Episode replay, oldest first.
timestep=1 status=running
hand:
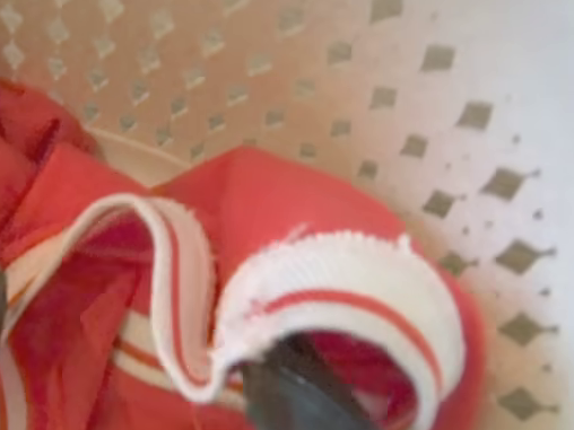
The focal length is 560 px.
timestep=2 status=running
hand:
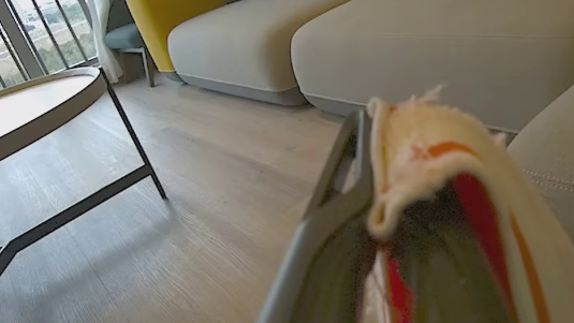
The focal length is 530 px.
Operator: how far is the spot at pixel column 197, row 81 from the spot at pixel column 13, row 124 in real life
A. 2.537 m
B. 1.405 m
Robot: B
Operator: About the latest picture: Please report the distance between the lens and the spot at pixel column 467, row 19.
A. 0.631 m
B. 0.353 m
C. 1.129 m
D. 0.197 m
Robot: C
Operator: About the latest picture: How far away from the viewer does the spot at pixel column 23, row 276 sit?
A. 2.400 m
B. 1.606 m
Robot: B
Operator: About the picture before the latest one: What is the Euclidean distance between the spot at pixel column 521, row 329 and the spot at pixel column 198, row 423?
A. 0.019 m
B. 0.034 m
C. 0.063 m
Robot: C
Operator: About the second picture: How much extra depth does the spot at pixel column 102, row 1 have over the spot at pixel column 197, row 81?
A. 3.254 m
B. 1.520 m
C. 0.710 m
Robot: C
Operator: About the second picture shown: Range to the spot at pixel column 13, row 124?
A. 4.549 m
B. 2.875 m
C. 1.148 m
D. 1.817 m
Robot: C
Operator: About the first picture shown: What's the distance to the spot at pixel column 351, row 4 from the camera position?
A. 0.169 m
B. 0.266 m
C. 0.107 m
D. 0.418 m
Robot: C
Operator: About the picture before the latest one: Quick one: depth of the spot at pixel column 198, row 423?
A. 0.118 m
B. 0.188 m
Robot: A
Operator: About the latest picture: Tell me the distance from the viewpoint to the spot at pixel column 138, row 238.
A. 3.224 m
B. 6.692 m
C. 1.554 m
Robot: C
